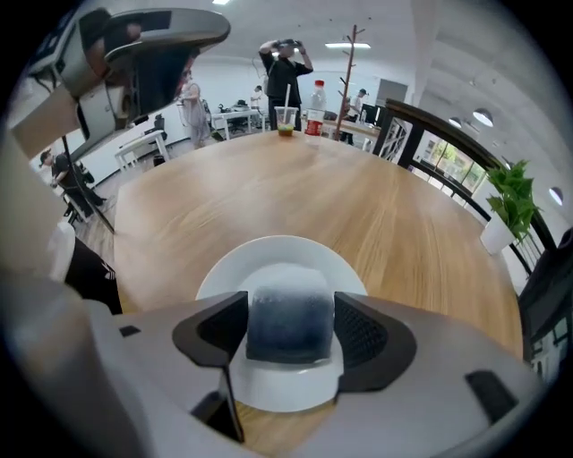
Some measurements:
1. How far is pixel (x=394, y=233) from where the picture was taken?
Roughly 18.8cm
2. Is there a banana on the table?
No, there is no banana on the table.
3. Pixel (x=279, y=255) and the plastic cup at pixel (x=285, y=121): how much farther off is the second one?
Roughly 32.8cm
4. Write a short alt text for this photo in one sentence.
A robot gripper's jaws reach toward a dark blue-grey block over a white plate on a table, with people in a bright room behind.
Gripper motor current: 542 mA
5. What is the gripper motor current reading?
542 mA
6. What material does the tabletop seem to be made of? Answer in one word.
Wood
